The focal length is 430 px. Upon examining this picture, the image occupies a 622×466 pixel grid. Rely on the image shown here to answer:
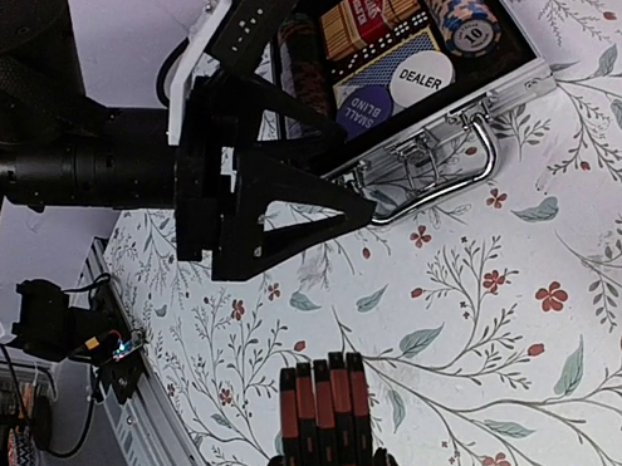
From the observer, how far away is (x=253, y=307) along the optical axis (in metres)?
0.35

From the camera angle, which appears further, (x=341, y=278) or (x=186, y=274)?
(x=186, y=274)

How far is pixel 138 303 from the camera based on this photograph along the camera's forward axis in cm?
49.5

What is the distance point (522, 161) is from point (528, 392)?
13.3 centimetres

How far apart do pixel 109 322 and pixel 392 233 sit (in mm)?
399

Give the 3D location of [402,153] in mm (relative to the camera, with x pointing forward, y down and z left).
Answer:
(270, -51, -59)

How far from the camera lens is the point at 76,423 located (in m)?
0.56

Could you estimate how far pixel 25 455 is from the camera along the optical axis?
0.65 metres

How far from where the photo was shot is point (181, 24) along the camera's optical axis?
0.61 meters

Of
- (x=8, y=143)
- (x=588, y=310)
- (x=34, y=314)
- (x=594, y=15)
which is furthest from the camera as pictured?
(x=34, y=314)

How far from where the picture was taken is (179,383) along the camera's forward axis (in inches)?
15.63

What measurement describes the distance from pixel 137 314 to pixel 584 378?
0.47 meters

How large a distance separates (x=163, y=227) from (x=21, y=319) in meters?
0.20

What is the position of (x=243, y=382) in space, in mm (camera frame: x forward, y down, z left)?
(337, 123, 57)

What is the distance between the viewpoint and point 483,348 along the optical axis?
218 millimetres

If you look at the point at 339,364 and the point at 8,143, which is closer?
the point at 339,364

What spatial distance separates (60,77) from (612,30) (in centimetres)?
30.9

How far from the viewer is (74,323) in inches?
18.25

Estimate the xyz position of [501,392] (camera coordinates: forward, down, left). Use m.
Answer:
(0.203, 0.085, -0.102)

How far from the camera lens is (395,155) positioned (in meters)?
0.27

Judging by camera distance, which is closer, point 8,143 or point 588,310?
point 8,143

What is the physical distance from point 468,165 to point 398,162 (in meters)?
0.05

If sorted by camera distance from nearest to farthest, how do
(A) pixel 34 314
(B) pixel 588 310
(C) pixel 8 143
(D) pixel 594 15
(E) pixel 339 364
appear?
(E) pixel 339 364
(C) pixel 8 143
(B) pixel 588 310
(D) pixel 594 15
(A) pixel 34 314
